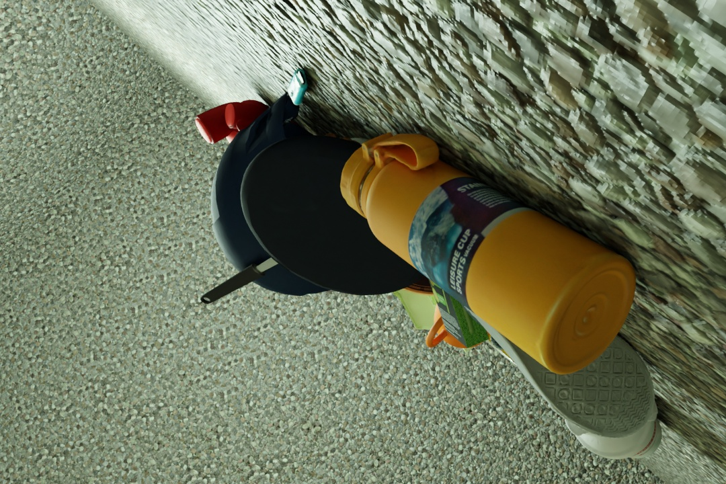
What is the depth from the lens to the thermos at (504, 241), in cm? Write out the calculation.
Edge pixels: (362, 144), (616, 335)
Physical size across the line of sight ~ 21.5 cm
Apparent size = sqrt((616 - 362)**2 + (335 - 144)**2) = 318 px
Focal length ~ 620 px
Depth = focal length * physical size / apparent size = 620 * 21.5 / 318 = 41.9 cm
